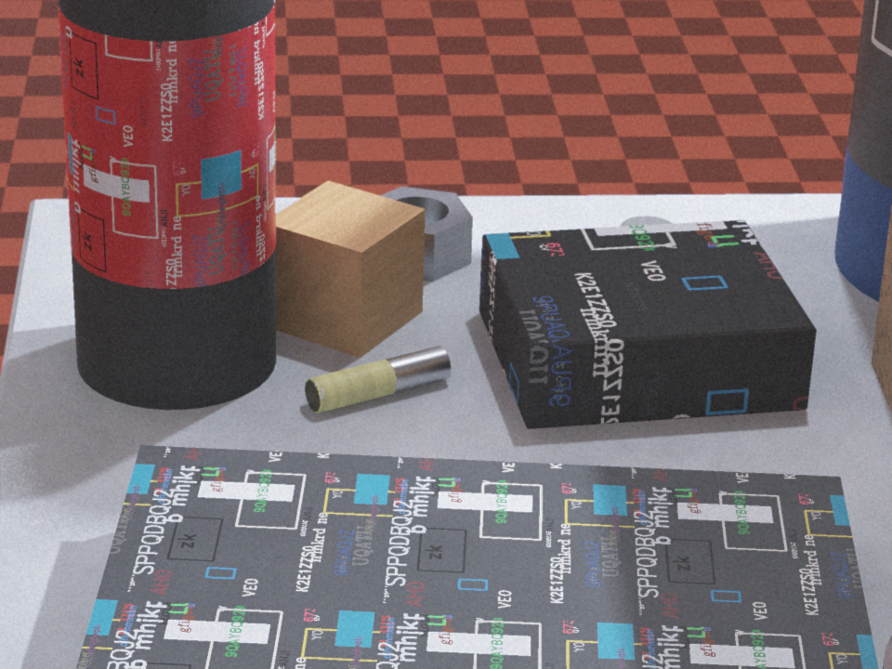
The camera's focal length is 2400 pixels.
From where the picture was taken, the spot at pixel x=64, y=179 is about 224.1 centimeters away.
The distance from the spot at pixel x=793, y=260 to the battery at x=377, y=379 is 16.9 centimeters.
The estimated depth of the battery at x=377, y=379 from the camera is 70.3 centimeters.
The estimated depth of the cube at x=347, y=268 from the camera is 71.8 centimeters.
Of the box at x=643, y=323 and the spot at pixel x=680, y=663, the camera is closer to the spot at pixel x=680, y=663.
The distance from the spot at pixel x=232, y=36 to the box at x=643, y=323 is 14.5 centimeters.
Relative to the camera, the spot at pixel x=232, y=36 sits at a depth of 65.2 centimeters.
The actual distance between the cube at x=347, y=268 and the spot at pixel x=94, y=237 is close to 8.0 centimeters.
